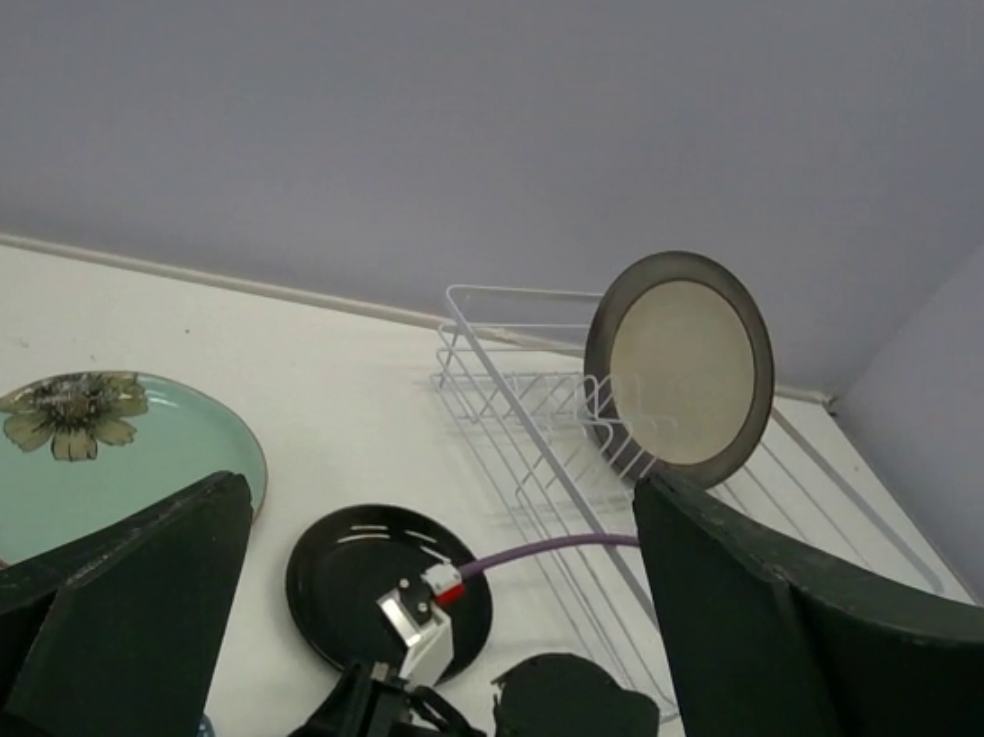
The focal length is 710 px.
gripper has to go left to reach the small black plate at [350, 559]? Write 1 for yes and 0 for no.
1
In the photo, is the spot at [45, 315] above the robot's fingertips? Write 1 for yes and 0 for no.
1.
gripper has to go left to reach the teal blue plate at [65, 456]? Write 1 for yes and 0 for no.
1
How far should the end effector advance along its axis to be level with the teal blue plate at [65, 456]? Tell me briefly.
200 millimeters from the fingertips.
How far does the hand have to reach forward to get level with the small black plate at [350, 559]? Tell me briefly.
158 millimeters along the approach axis.
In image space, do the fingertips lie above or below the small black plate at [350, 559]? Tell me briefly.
In the photo, the fingertips are above the small black plate at [350, 559].
